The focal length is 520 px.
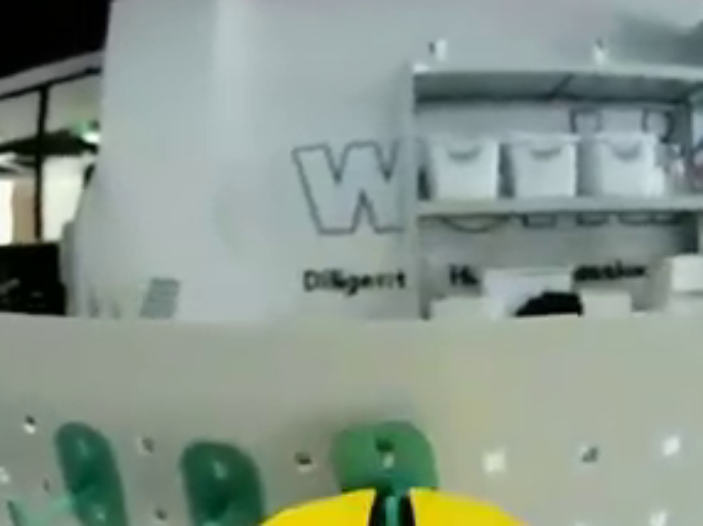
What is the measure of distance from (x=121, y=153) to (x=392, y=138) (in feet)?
4.721

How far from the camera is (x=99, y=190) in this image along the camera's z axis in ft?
8.323

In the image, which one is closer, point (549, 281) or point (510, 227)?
point (549, 281)

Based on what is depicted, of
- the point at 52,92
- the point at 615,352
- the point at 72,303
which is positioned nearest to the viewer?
the point at 615,352

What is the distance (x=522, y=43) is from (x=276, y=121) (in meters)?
1.374

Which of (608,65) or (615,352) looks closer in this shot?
(615,352)

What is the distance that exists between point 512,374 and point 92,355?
124 mm

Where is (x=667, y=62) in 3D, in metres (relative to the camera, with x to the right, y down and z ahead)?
(1.721, -1.103, 2.330)

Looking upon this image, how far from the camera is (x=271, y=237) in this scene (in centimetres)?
271.3

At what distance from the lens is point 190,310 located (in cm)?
254.5

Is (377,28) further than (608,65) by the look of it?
Yes

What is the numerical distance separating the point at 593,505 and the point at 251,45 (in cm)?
294.1

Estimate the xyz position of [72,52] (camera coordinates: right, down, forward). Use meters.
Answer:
(-2.089, -1.521, 3.230)

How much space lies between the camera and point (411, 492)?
0.110 metres

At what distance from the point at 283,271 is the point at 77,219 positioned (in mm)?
1160

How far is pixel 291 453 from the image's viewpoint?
0.138m

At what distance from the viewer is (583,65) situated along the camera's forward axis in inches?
75.57

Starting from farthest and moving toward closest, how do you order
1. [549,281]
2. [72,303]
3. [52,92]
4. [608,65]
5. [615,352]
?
[52,92] > [72,303] > [549,281] > [608,65] > [615,352]

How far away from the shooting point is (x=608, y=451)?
4.85 inches

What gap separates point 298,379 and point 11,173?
14.279 feet

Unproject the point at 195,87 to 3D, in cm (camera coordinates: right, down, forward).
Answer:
(-81.9, -90.1, 251.1)

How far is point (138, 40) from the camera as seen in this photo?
2.543m

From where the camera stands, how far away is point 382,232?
262.5cm
